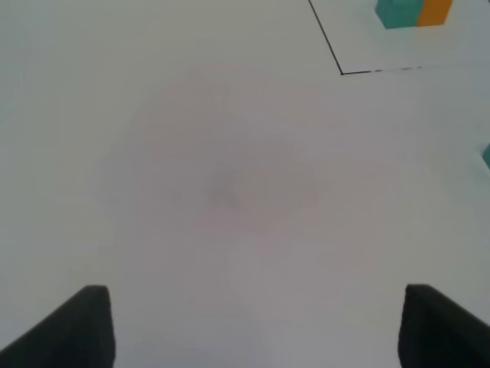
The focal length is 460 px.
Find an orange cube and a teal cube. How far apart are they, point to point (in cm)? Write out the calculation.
Orange cube: at (434, 11), depth ≈ 55.4 cm
Teal cube: at (395, 13), depth ≈ 54.8 cm
Offset across the image ≈ 4.8 cm
Depth offset = 55.4 − 54.8 = 0.6 cm
Total distance = √(offset across the image² + depth offset²) = √(4.8² + 0.6²) = 4.8 cm
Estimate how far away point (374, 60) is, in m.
0.525
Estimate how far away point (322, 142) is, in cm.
44.9
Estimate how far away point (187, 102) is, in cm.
47.4
